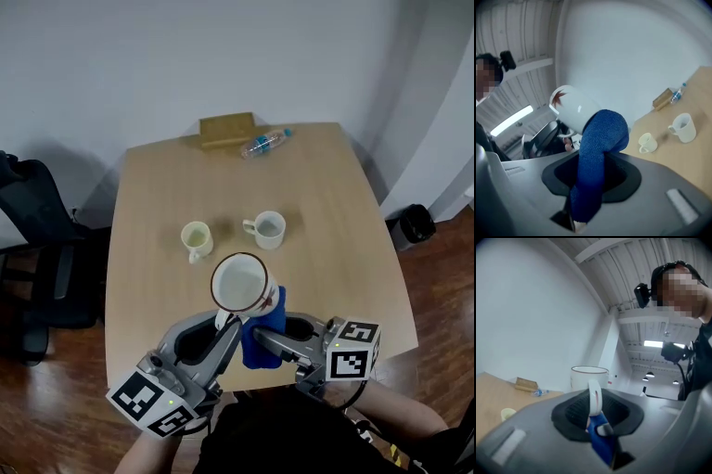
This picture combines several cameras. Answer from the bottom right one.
pixel (568, 377) depth (mm) ... 976
pixel (597, 299) distance from lens (mm) ... 1196
pixel (561, 356) range from camera (mm) ... 868
pixel (575, 334) distance to camera (mm) ... 999
pixel (549, 359) range from camera (mm) ... 758
pixel (530, 320) z-depth (mm) ... 525
pixel (549, 359) to pixel (542, 353) dist (mm) ... 124
measured depth of pixel (542, 353) (mm) ... 679
